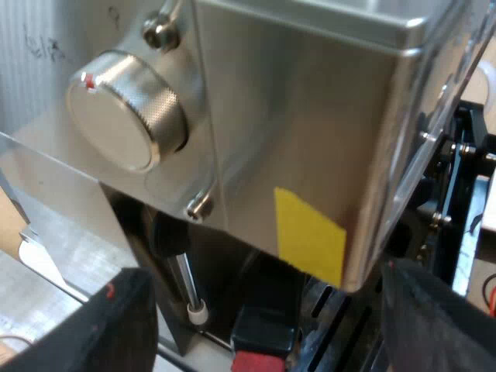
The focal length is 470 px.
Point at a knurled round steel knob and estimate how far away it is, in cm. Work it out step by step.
Pixel: (124, 109)
Edges: (86, 66), (166, 155)
Apparent span = sqrt((166 - 86)^2 + (155 - 66)^2) = 120 px
Real span ≈ 3.7 cm
Distance = focal length * real span / apparent span = 470 * 3.7 / 120 = 14.5 cm
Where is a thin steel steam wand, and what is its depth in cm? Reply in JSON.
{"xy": [186, 279], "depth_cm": 27.4}
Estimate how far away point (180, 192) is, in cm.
18.6
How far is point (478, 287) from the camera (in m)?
0.402
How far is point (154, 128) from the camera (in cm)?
14.8
